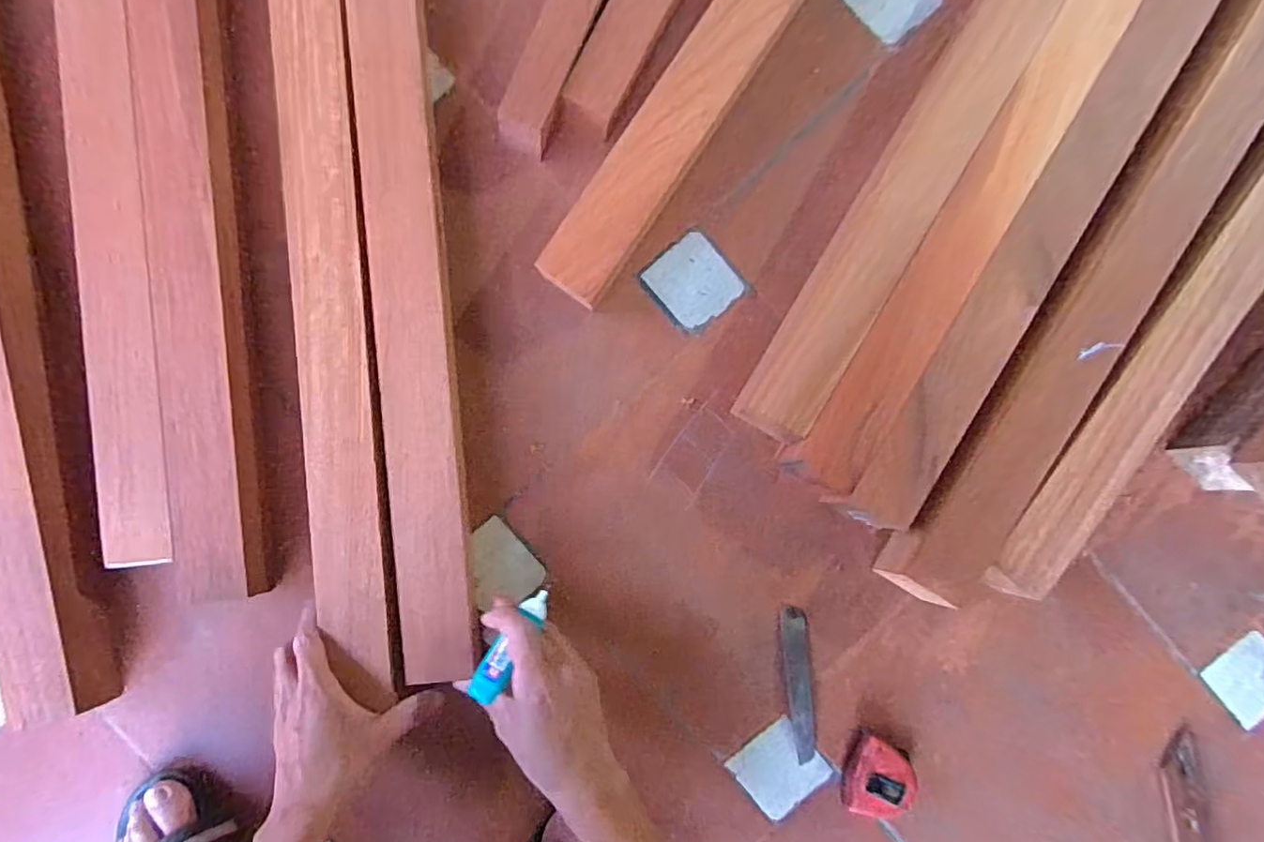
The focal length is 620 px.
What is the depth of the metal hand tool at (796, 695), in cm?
55.0
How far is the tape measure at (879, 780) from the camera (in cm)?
53.9
